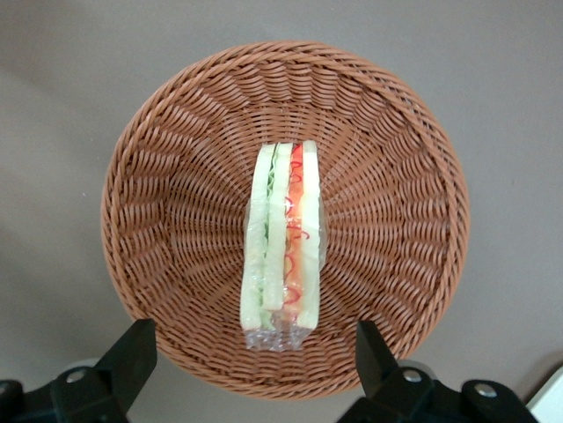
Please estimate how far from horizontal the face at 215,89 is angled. 63 degrees
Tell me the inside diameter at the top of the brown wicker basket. 27 centimetres
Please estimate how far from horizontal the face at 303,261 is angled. 41 degrees
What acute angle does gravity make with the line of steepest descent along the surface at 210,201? 87 degrees
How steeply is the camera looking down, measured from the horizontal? 80 degrees
